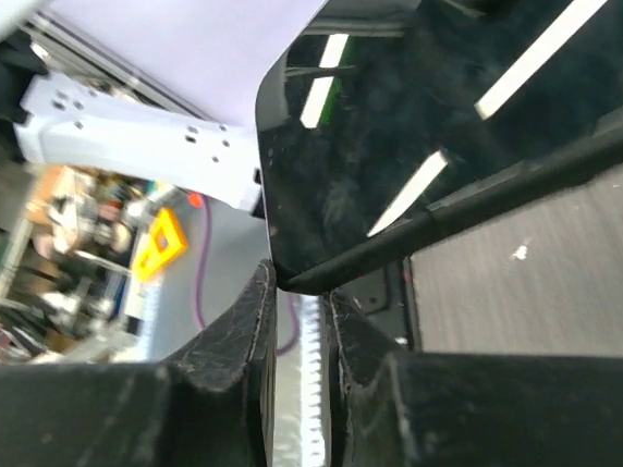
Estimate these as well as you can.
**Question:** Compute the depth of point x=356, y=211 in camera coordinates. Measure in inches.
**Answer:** 4.0 in

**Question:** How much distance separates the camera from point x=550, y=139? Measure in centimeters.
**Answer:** 6.9 cm

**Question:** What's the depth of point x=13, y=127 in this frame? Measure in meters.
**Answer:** 0.353 m

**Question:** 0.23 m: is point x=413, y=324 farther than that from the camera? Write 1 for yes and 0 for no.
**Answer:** 1

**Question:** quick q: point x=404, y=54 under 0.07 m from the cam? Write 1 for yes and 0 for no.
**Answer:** 0

